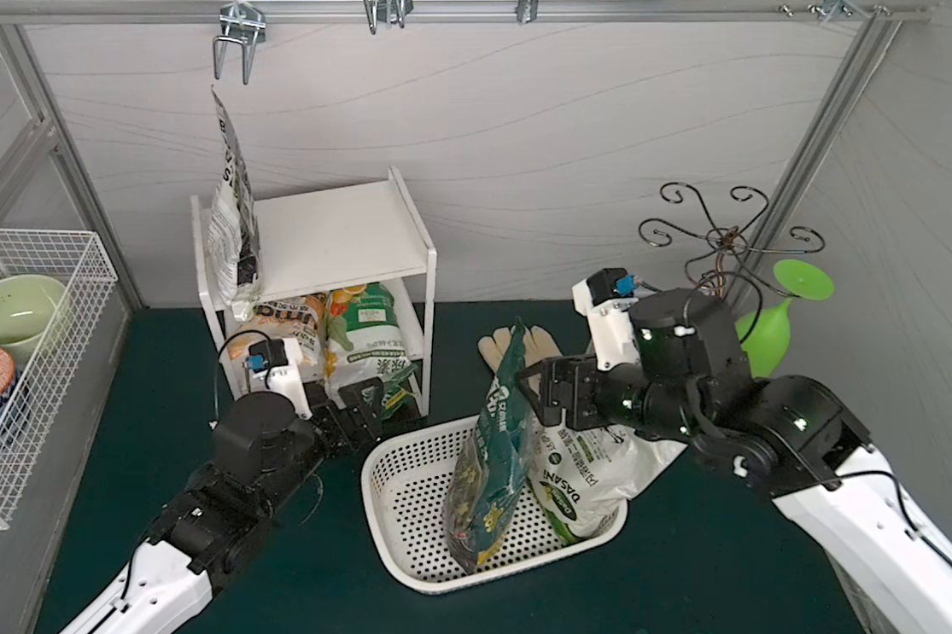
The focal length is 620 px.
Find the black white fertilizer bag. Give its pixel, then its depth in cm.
(235, 261), 69.0 cm
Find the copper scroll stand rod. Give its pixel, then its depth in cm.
(687, 220), 90.5 cm
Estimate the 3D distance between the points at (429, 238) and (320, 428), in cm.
29.3
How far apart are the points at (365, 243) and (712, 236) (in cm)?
49.0
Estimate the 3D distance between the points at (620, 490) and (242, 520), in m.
0.505
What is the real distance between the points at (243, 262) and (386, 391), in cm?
21.4
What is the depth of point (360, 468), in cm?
90.3
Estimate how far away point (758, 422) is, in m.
0.433
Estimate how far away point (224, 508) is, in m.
0.564
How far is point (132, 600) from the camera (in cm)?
48.4
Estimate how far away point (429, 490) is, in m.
0.974
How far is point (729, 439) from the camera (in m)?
0.444
